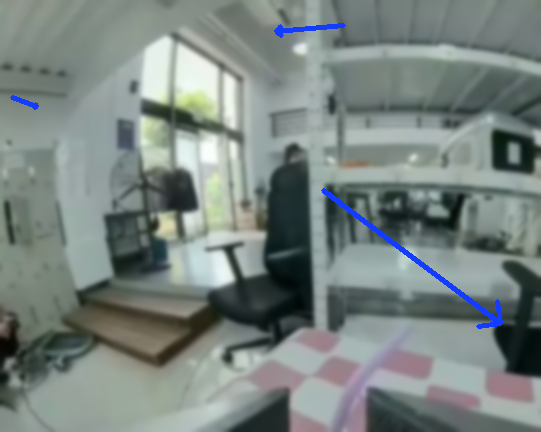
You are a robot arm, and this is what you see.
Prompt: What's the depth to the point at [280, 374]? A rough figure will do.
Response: about 31 cm

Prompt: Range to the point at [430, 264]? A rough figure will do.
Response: about 79 cm

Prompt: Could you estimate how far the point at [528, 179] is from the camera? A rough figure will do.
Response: about 47 cm

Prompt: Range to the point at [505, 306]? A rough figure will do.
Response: about 90 cm

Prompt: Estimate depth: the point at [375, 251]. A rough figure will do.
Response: about 109 cm

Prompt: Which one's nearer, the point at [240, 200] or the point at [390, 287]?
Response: the point at [390, 287]

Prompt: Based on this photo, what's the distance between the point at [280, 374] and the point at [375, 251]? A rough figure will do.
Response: about 94 cm

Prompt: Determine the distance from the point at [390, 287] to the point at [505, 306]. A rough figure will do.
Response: about 110 cm

